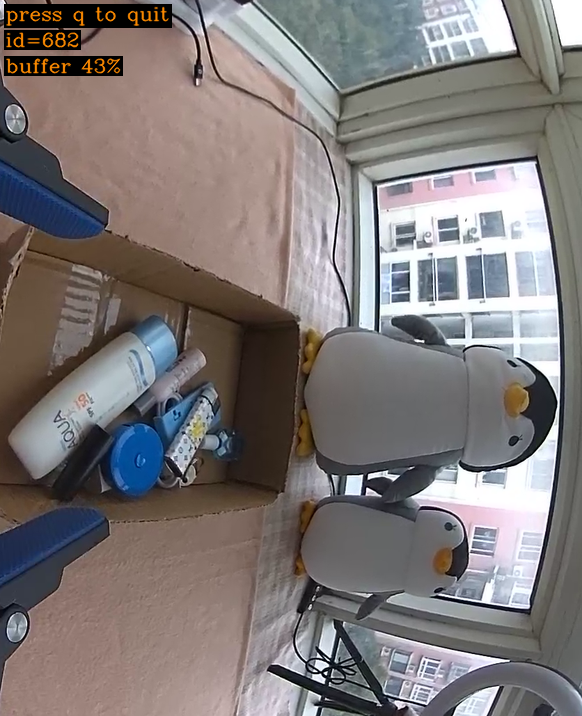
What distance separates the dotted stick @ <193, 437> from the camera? ~31.8 cm
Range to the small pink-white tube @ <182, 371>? ~32.6 cm
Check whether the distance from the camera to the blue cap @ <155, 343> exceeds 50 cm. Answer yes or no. no
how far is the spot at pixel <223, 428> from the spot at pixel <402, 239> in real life ~44.4 cm
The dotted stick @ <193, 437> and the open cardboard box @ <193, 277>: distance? ~12.1 cm
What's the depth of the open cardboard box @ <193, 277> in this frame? ~30.1 cm
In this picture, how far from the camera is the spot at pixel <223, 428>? ~39.1 cm
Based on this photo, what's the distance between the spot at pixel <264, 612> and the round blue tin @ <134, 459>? ~32.4 cm
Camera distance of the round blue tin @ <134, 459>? ~26.4 cm
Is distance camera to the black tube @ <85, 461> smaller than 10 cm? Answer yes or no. no
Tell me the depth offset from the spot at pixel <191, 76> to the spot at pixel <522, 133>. ~13.4 cm
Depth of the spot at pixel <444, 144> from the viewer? ~57.6 cm
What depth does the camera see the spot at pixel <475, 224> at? ~59.3 cm
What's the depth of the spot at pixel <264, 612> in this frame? ~46.1 cm
